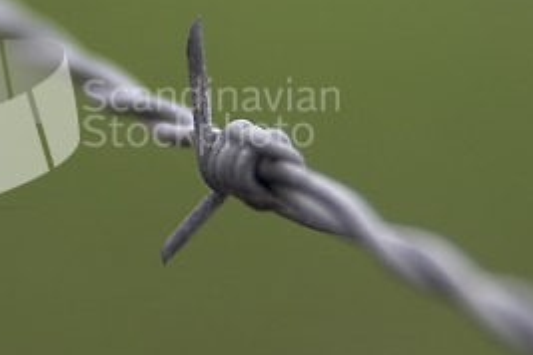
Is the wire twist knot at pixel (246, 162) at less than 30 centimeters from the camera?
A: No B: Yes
B: Yes
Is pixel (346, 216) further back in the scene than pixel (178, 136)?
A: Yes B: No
B: No
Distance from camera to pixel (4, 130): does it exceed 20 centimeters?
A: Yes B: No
A: Yes
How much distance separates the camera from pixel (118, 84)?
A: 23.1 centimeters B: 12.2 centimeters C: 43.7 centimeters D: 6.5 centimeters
A: 23.1 centimeters
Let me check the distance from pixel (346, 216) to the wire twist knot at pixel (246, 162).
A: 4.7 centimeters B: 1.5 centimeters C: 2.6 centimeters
B: 1.5 centimeters
